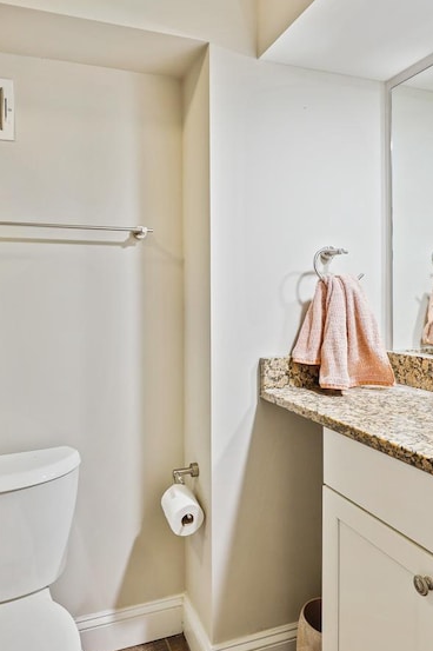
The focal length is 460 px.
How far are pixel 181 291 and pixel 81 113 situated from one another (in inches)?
27.2

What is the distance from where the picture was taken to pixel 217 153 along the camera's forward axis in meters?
1.44

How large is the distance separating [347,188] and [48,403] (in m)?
1.27

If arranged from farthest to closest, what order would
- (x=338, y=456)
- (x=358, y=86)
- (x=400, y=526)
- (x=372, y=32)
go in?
1. (x=358, y=86)
2. (x=372, y=32)
3. (x=338, y=456)
4. (x=400, y=526)

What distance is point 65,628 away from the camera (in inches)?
46.4

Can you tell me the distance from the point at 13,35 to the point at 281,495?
1.67m

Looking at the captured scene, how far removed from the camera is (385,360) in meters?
1.53

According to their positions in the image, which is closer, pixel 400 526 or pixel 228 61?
pixel 400 526

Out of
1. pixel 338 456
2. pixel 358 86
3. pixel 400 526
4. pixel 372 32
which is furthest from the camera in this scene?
pixel 358 86

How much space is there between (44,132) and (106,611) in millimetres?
1657

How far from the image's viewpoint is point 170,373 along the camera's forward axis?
1702mm

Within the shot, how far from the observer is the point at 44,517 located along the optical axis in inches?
52.2

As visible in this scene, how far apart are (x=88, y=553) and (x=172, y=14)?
5.80 feet

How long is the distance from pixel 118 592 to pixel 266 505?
2.07 feet

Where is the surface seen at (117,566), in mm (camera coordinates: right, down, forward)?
(-355, 855, 1644)

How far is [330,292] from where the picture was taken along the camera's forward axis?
151 centimetres

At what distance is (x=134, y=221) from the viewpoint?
1620 millimetres

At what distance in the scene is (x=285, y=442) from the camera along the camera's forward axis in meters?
1.57

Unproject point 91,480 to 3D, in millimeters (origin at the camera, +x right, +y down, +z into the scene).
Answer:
(-438, 539, 1604)

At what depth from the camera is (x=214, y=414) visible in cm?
147

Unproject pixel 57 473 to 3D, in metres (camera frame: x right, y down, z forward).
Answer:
(-0.47, 0.43, 1.34)

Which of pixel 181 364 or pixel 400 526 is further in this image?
pixel 181 364
